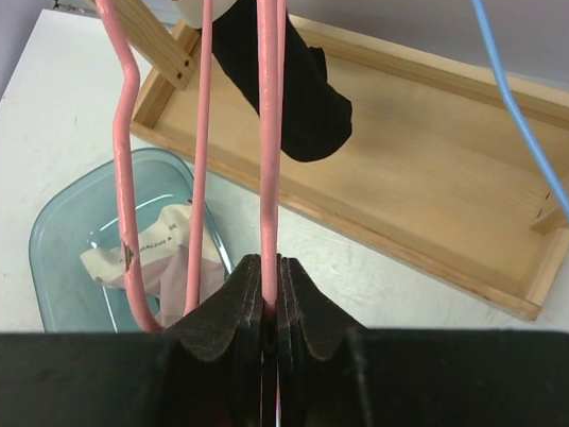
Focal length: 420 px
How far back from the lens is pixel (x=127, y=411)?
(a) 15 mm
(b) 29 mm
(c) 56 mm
b
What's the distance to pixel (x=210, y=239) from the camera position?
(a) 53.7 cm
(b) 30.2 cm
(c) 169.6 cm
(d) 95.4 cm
a
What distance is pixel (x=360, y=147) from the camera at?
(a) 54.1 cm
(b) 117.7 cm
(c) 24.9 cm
a
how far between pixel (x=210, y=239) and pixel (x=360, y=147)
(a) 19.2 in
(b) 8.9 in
b
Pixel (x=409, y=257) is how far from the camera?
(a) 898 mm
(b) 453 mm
b
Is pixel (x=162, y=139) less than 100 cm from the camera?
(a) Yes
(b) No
a
